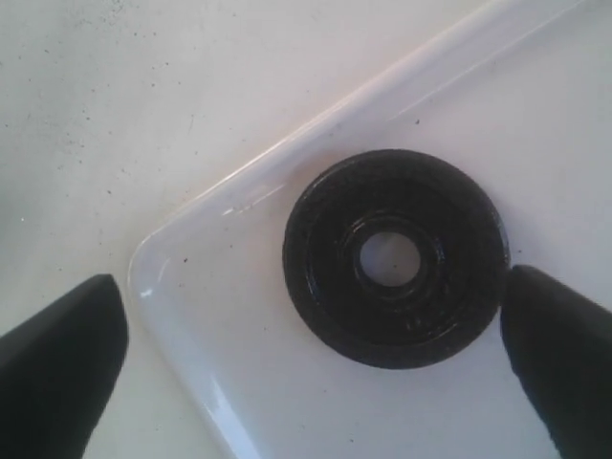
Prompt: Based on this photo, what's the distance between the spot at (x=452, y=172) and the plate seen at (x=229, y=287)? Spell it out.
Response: One hundred fifteen millimetres.

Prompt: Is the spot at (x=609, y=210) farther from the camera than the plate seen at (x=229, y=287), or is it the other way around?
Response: The plate seen at (x=229, y=287).

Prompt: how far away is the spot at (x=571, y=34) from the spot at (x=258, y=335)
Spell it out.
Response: One hundred eighty-eight millimetres.

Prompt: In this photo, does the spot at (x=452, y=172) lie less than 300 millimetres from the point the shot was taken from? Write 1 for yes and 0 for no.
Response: 1

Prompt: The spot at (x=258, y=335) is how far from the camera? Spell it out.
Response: Two hundred twenty-six millimetres.

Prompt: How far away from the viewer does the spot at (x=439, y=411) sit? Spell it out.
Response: Two hundred eleven millimetres.

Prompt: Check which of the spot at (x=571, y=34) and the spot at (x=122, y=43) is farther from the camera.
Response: The spot at (x=122, y=43).

